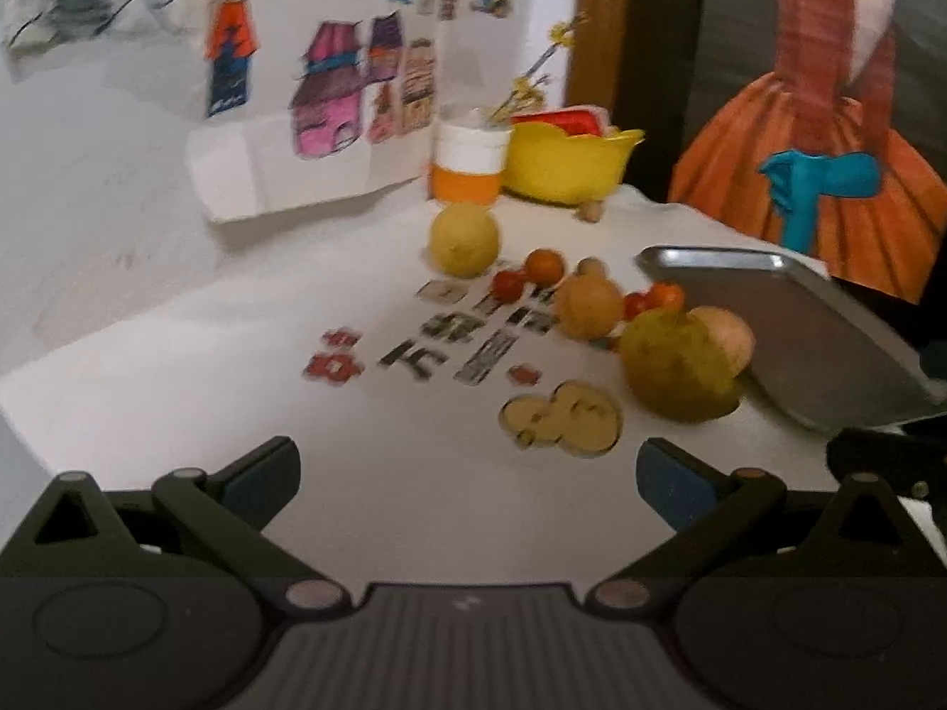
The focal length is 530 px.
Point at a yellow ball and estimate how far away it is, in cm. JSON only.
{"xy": [465, 230], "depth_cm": 38.1}
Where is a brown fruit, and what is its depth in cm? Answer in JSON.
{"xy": [588, 304], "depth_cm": 31.9}
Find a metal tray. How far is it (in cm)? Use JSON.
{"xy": [828, 361], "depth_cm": 34.0}
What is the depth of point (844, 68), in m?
0.695
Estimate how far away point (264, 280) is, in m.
0.355
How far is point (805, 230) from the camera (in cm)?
84.4
